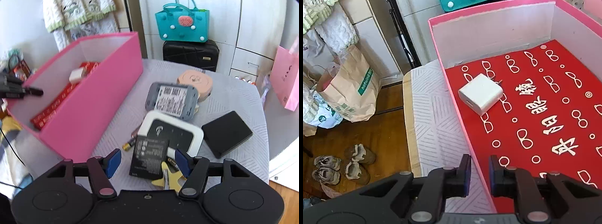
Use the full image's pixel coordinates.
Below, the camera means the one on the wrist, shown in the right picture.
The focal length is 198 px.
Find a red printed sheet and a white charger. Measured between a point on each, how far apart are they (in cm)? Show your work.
Red printed sheet: pixel (555, 119), depth: about 23.3 cm
White charger: pixel (481, 94), depth: about 24.9 cm
Difference across the image: about 9.7 cm
Depth difference = 24.9 - 23.3 = 1.6 cm
Total distance = sqrt(difference across the image^2 + depth difference^2) = sqrt(9.7^2 + 1.6^2) = 9.8 cm
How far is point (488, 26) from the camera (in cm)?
27.1
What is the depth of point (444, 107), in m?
0.275
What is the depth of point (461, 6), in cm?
76.3
